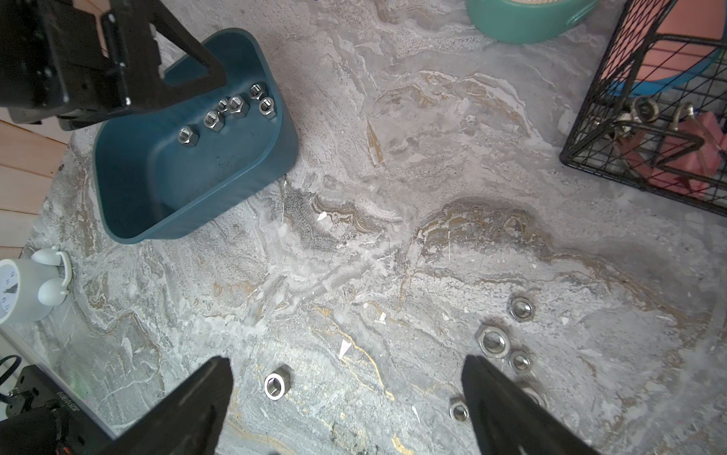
required lateral move for the loose nuts seen at (492,341) ... right
remaining stroke from fingertips to the loose nuts seen at (492,341) (centimeters) ... 10.0
left-right and up-down from the tool axis to the lone nut seen at (277,385) (centimeters) ... left by 7.9, down by 18.1
